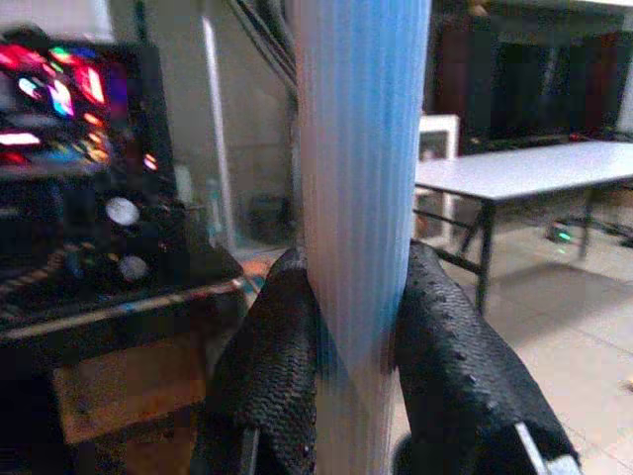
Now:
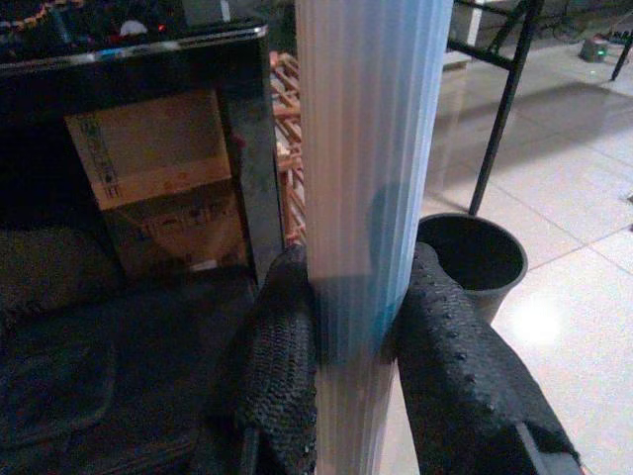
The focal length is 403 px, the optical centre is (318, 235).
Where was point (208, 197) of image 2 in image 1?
[185, 417]
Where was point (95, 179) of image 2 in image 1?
[67, 412]
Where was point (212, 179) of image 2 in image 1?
[190, 402]
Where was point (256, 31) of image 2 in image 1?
[235, 282]
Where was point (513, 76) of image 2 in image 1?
[482, 278]
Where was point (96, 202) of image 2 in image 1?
[63, 436]
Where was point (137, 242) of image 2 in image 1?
[103, 473]
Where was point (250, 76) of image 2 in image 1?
[228, 318]
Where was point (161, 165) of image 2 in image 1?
[139, 393]
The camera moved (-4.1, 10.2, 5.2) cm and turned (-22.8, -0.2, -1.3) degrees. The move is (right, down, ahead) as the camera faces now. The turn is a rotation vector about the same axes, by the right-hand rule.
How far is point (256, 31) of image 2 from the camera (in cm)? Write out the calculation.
Match in image 1: (235, 282)
Lens distortion: small
Without the rotation = (235, 282) rotated by (22.8, 0.2, 1.3) degrees = (234, 116)
Shift in y = 116 - 31 = 85 px
Pixels from centre = 116 - 235 = -119 px
Depth = (focal length * move down - pixels from centre * move ahead) / shift = (403 * 10.2 - (-119) * 5.2) / 85 = (4110.6 - (-618.8)) / 85 = 4729.4 / 85 = 55.6 cm
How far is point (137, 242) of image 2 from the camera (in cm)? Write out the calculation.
Match in image 1: (103, 473)
Lens distortion: small
Without the rotation = (103, 473) rotated by (22.8, 0.2, 1.3) degrees = (129, 286)
Shift in y = 286 - 242 = 44 px
Pixels from centre = 286 - 235 = 51 px
Depth = (focal length * move down - pixels from centre * move ahead) / shift = (403 * 10.2 - 51 * 5.2) / 44 = (4110.6 - 265.2) / 44 = 3845.4 / 44 = 87.4 cm
